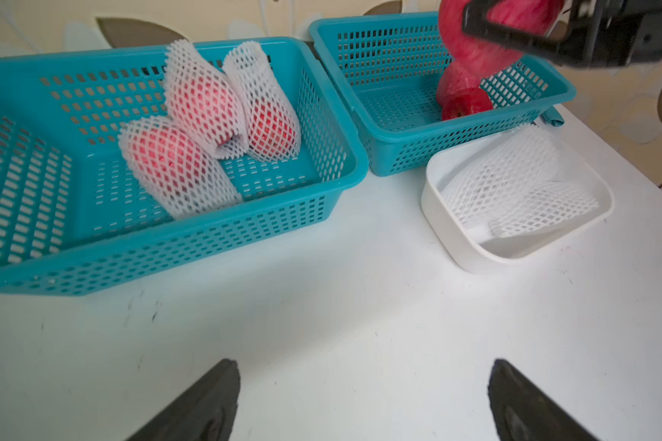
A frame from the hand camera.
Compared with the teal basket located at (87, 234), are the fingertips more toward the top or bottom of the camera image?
bottom
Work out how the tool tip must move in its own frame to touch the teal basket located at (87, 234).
left by 0.316 m, then down by 0.051 m, then forward by 0.195 m
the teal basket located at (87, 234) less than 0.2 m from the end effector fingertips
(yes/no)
no
